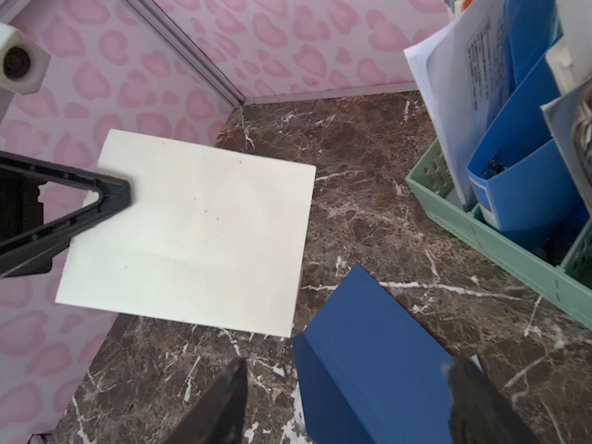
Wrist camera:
Query: Does the paper @ (197, 256) appear on the left or right relative to the tool tip?
Result: Left
Query: 20 cm forward along the gripper axis — would that still leave it short of the paper @ (197, 256)? (Y/N)
Result: N
